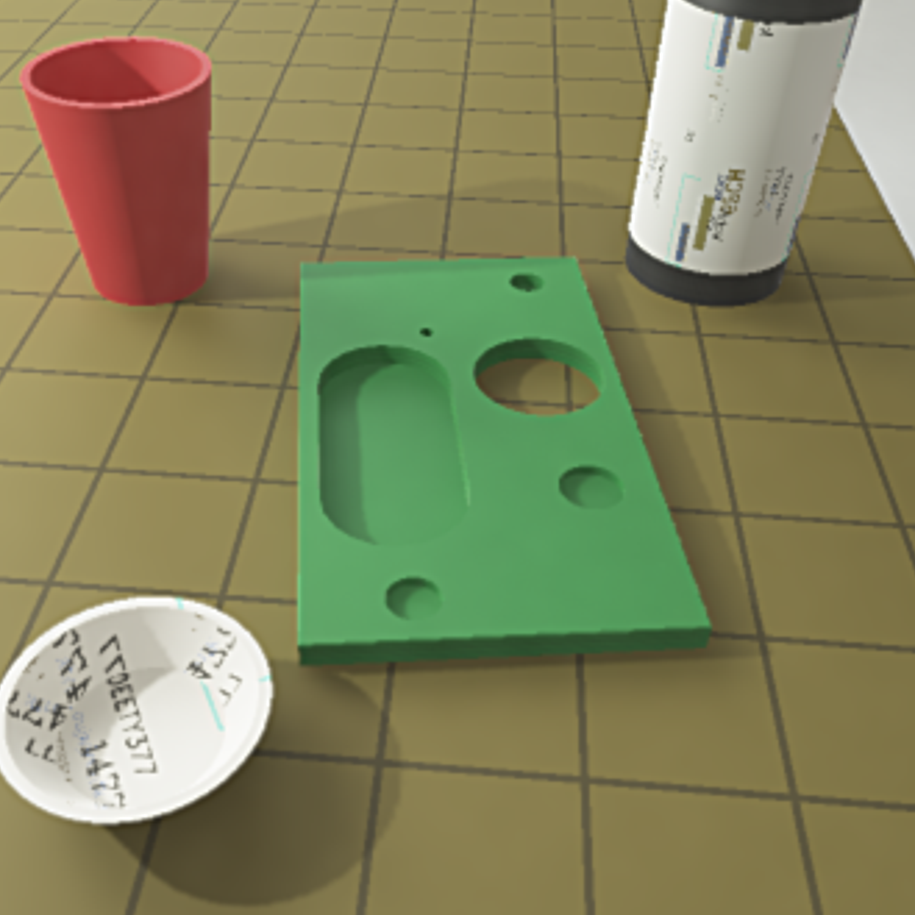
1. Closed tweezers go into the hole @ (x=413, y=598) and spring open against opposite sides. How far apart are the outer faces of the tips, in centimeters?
1.6
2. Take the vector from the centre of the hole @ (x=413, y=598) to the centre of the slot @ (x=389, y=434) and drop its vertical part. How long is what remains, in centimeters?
7.3
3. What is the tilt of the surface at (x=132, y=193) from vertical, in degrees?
7
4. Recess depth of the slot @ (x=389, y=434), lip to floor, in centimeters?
0.8
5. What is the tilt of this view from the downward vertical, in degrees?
50
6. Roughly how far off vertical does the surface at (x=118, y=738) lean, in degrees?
90
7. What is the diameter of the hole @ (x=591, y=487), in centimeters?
2.1
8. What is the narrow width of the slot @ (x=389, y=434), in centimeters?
4.7
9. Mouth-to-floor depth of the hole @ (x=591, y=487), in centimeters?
0.3
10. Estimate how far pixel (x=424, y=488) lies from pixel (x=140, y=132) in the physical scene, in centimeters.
15.9
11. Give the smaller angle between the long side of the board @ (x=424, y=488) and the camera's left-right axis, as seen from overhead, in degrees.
84
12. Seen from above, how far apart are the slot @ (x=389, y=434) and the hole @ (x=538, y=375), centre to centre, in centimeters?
6.3
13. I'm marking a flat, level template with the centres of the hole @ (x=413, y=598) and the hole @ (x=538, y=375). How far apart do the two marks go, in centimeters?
11.6
